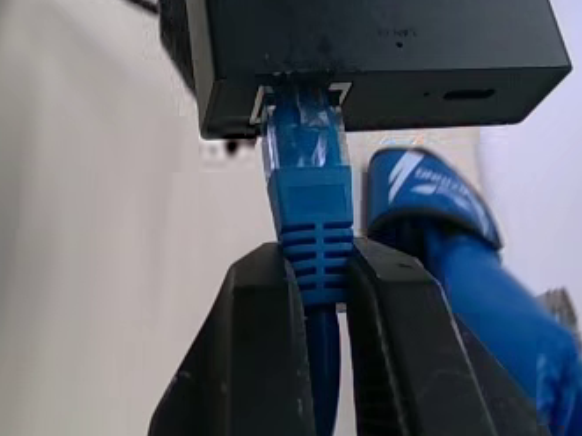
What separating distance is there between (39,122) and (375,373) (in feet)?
0.684

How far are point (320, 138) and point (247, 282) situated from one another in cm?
3.0

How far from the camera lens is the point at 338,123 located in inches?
4.14

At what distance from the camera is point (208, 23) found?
10.3cm

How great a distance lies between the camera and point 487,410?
67mm

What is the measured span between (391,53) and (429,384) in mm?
58

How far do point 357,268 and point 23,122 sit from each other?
189mm

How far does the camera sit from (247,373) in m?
0.066

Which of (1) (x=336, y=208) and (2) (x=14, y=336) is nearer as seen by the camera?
(1) (x=336, y=208)

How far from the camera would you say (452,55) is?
110mm

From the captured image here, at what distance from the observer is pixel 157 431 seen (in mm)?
67

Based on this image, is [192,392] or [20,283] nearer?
[192,392]

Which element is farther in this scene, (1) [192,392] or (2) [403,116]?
(2) [403,116]

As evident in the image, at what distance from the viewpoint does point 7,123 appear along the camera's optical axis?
0.770 feet

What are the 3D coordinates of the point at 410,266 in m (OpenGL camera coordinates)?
(0.015, -0.006, -0.088)

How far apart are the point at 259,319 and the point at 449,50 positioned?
0.059m

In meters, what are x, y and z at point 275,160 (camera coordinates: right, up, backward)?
(-0.002, 0.008, -0.100)

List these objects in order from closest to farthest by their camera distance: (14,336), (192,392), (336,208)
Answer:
(192,392) → (336,208) → (14,336)

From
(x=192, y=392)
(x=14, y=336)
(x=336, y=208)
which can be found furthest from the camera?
(x=14, y=336)

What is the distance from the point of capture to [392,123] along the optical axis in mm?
124

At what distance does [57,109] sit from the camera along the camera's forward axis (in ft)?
0.841

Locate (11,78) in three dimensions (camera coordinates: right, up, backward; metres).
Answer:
(-0.100, 0.050, -0.241)
